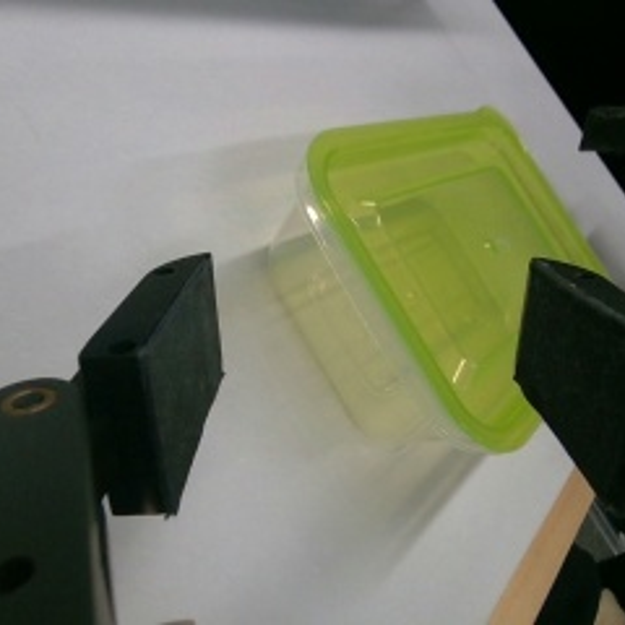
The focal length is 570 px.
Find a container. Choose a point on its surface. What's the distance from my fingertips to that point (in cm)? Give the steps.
Where the fingertips would meet: pixel (358, 288), depth ≈ 10.8 cm
Container: pixel (420, 225), depth ≈ 19.4 cm
Forward = object depth − fingertip depth = 19.4 − 10.8 = 8.6 cm
Right of the fingertips ≈ 2.5 cm
Down from the fingertips ≈ -2.5 cm
Total distance = √(forward² + right² + down²) = √(8.6² + 2.5² + (-2.5)²) = 9.3 cm
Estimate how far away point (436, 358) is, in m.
0.17
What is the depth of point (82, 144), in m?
0.18
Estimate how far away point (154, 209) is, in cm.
18.5
